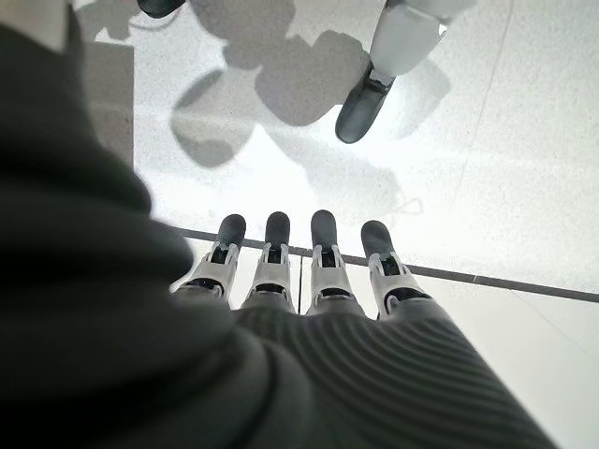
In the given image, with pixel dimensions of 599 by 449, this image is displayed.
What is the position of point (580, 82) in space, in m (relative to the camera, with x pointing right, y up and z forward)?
(0.553, 0.261, 0.483)

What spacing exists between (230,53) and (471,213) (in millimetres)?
570

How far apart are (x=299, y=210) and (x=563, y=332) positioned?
17.94 inches

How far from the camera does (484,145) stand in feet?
1.74

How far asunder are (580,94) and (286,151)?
1.791ft

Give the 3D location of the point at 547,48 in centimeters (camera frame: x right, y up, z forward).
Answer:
(48.7, 32.0, 48.2)

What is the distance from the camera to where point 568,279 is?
575 millimetres

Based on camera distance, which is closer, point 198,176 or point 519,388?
point 519,388

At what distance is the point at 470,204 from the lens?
0.56 meters

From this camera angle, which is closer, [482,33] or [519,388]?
[519,388]

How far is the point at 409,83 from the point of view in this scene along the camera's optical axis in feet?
1.70

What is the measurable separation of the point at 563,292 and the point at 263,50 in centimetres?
71.7

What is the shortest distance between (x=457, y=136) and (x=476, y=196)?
0.422 ft

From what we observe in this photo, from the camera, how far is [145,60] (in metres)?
0.54

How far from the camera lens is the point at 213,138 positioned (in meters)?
0.57

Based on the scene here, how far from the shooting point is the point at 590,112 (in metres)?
0.49

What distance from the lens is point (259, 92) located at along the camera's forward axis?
1.774ft

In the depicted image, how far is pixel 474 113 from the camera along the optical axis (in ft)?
1.70

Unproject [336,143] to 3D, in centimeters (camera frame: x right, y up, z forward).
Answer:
(12.2, 16.6, 55.5)

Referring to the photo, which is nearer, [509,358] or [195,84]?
[509,358]

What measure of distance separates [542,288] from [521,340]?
0.766 ft
